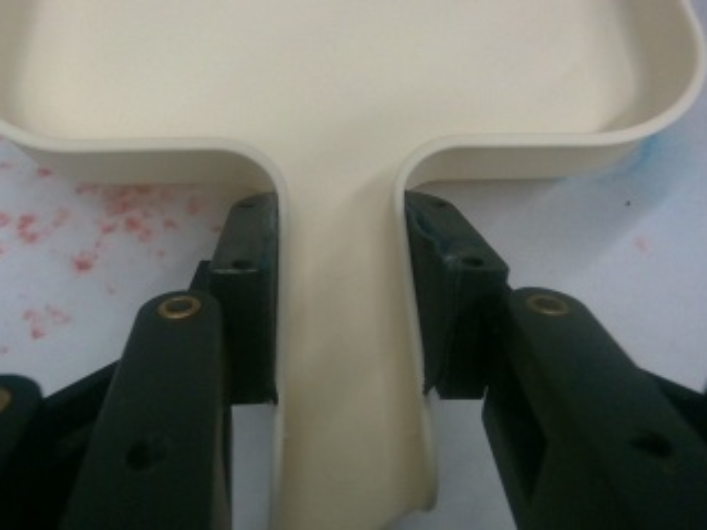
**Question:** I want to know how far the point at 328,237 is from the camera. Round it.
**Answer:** 11 centimeters.

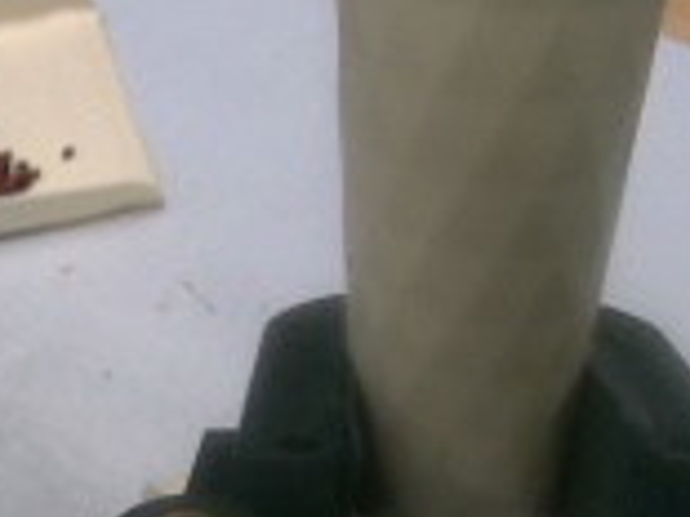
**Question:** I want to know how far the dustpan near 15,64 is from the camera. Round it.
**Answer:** 47 centimeters.

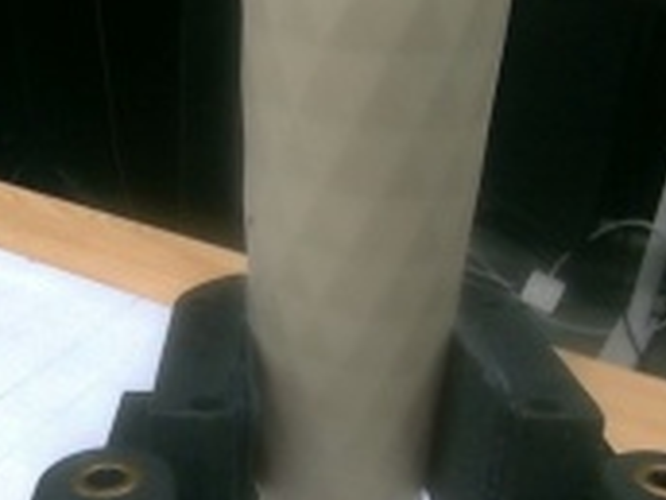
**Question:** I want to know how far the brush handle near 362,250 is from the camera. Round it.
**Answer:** 8 centimeters.

